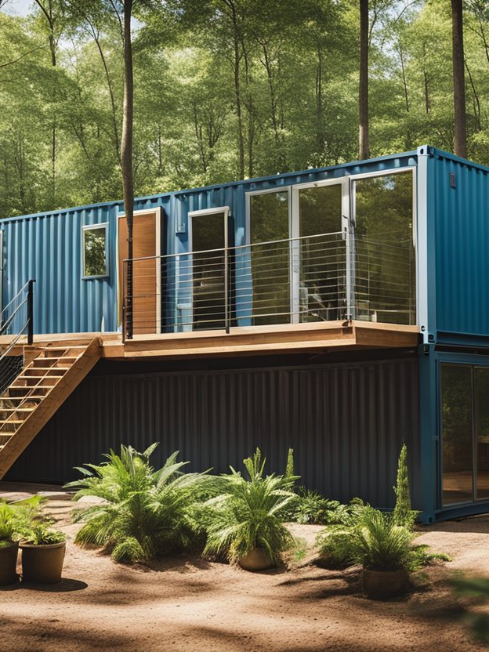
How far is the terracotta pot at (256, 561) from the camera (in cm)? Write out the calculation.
Endpoints: (237, 564), (273, 559)
Real size ≈ 37.2 cm
Size in pixels = √((273 - 237)² + (564 - 559)²) = 36 px
Focal length ≈ 830 px
Depth = focal length · real size / size in pixels = 830 · 37.2 / 36 = 857.7 cm
